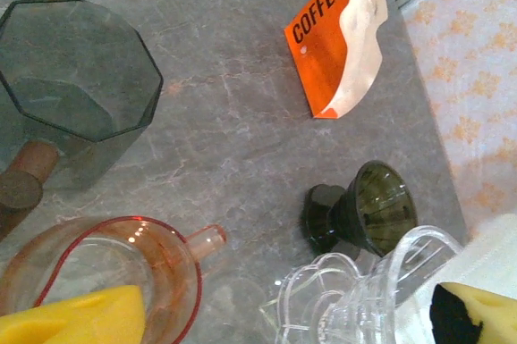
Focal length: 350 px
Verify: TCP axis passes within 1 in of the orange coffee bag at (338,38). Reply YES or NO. NO
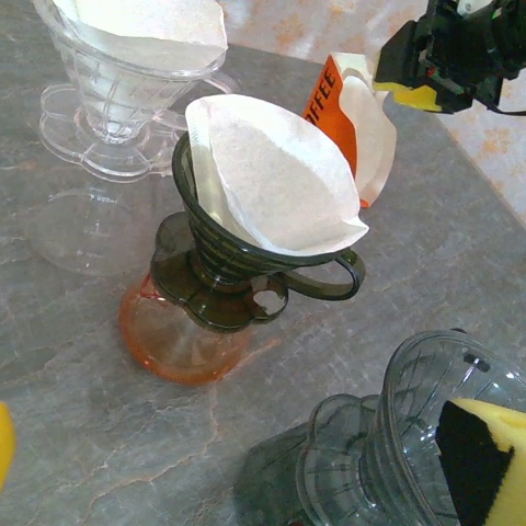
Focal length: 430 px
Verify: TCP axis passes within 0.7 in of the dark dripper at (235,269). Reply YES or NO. NO
